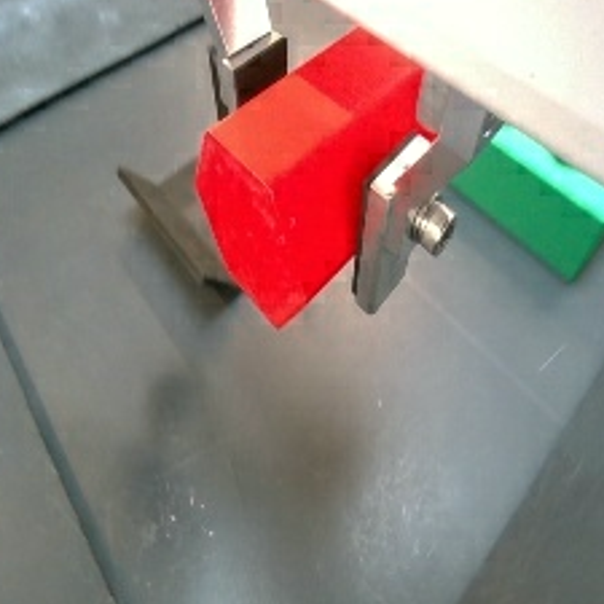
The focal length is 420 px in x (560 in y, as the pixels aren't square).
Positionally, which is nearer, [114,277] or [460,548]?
[460,548]

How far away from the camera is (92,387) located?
284 mm

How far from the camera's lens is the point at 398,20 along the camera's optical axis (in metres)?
0.072

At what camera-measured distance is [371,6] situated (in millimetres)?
76

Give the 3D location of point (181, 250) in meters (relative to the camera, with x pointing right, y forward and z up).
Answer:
(-0.084, 0.291, 0.027)

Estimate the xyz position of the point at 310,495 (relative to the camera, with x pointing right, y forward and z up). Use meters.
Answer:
(0.005, 0.249, -0.086)

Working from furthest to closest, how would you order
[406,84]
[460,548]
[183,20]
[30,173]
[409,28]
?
[183,20] > [30,173] > [460,548] > [406,84] > [409,28]

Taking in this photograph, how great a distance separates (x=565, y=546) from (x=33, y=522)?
0.271 m

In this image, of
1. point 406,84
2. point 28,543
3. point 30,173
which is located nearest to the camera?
point 406,84

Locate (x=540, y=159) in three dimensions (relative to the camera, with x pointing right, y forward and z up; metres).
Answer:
(0.177, 0.310, 0.079)

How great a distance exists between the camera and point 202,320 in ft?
1.010

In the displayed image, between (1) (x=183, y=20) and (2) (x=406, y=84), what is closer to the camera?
(2) (x=406, y=84)

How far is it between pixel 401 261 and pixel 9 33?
0.478 meters

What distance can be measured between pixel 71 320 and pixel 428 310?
0.872 ft

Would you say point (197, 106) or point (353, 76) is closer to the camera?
point (353, 76)

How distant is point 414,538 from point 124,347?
0.704 feet

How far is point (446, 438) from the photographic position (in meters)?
0.264

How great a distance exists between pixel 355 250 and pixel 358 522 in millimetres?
153

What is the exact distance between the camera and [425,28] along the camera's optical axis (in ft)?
0.225

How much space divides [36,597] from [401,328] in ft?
0.796

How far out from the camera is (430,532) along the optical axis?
9.37 inches

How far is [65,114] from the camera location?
0.430 metres

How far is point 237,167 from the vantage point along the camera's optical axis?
11.1 centimetres
